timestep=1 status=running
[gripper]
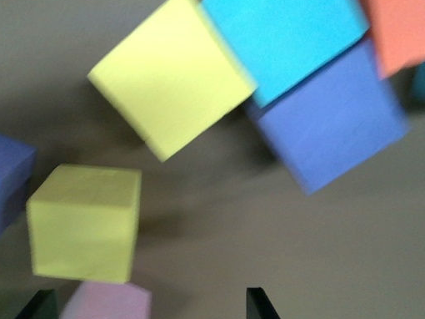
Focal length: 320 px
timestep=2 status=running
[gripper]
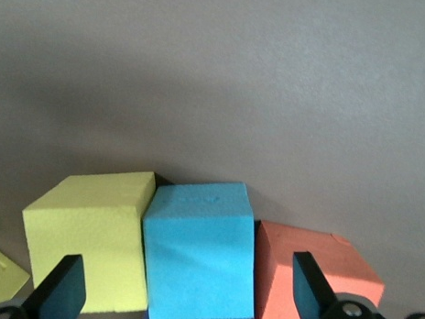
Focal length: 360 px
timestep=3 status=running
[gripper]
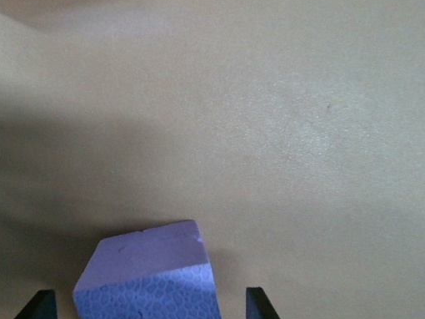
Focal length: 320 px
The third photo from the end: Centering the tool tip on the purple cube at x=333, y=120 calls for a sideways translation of 9.8 cm to the right.
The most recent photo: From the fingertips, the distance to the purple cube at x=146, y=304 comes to 3.2 cm.
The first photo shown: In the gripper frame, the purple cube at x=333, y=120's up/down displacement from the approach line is 8.8 cm up.
